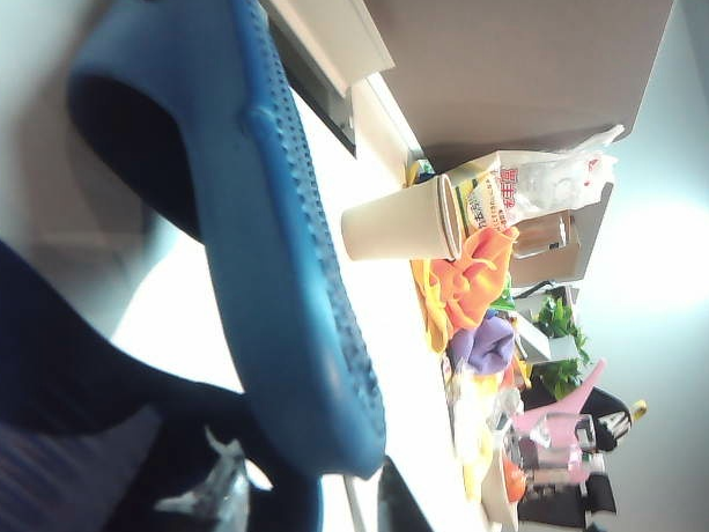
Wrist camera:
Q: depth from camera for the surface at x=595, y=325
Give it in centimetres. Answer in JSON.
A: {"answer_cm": 324.8}
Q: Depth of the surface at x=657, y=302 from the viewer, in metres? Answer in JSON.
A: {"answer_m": 3.132}
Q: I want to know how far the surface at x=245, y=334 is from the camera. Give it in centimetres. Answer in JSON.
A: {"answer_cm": 12.3}
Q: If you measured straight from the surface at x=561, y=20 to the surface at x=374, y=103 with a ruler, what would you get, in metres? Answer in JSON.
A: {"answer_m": 0.236}
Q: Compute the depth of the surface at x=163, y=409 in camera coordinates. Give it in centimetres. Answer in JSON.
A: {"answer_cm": 19.1}
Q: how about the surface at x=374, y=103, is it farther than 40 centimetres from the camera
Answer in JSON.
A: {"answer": true}
